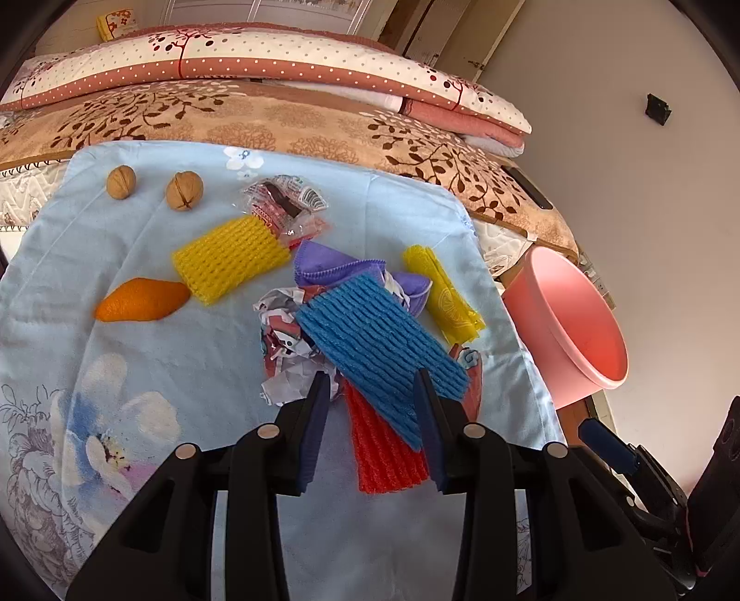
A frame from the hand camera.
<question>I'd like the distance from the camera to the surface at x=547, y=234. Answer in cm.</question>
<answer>53.9 cm, roughly.</answer>
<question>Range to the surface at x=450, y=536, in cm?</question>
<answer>I'd estimate 12.7 cm.</answer>
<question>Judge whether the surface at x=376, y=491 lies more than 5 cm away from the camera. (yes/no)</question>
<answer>yes</answer>
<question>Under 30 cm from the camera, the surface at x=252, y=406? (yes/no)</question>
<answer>yes</answer>
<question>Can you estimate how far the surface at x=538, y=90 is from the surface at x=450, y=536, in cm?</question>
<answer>It's about 229.9 cm.</answer>
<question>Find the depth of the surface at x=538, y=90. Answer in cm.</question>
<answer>The depth is 129.8 cm.</answer>
